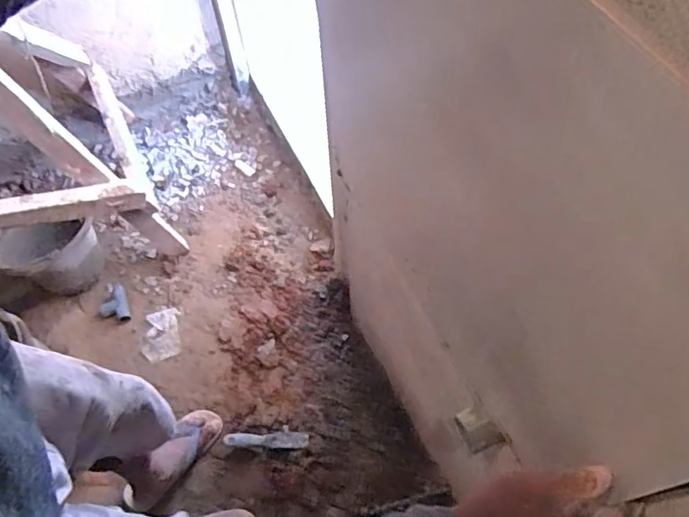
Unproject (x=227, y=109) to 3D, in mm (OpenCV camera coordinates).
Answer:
(-378, -481, 1842)

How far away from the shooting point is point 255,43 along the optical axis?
169.8 centimetres

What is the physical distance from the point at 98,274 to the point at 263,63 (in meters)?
0.80

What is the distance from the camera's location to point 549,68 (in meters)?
0.33

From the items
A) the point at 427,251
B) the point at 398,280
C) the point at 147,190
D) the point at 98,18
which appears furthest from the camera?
the point at 98,18

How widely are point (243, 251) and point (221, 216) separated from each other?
0.503 feet

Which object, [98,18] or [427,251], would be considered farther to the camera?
[98,18]

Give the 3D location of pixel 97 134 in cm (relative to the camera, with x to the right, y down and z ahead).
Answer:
(-75.1, -37.7, 173.9)

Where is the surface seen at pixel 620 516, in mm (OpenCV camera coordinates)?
(233, 218, 482)

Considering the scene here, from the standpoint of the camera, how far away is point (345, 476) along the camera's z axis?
1271 millimetres

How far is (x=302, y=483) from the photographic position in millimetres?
1271

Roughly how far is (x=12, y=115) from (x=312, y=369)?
837 millimetres

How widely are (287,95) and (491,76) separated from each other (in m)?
1.51

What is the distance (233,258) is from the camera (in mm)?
1588

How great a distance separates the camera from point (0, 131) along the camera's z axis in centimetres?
162.4

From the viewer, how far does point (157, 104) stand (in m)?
1.78

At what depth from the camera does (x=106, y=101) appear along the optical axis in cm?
153.8

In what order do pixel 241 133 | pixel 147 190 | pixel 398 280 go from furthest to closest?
pixel 241 133 > pixel 147 190 > pixel 398 280

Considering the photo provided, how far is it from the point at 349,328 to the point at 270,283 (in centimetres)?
24.9

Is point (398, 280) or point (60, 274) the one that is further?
point (60, 274)

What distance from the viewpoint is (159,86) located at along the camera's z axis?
5.714ft

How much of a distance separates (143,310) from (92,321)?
0.13 m

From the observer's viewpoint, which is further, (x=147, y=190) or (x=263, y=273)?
(x=263, y=273)
